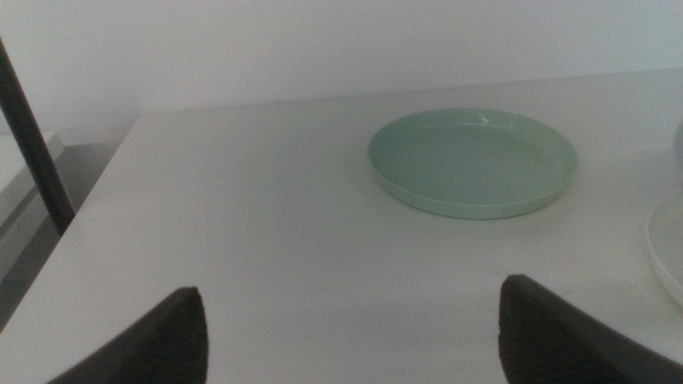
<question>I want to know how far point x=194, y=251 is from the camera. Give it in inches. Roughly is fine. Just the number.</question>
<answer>15</answer>
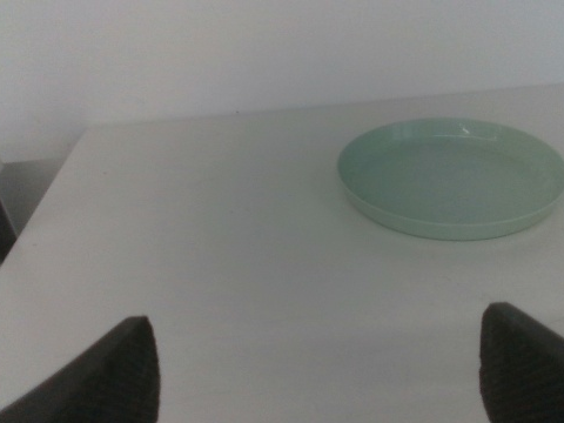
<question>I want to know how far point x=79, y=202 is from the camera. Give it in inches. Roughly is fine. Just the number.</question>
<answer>19</answer>
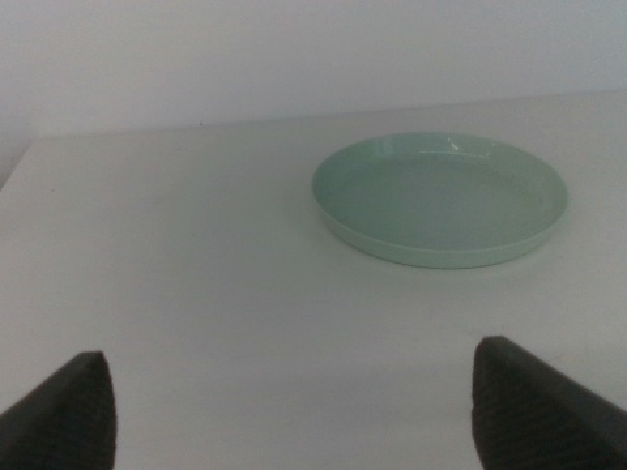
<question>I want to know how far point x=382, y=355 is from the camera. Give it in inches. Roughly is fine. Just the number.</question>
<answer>13</answer>
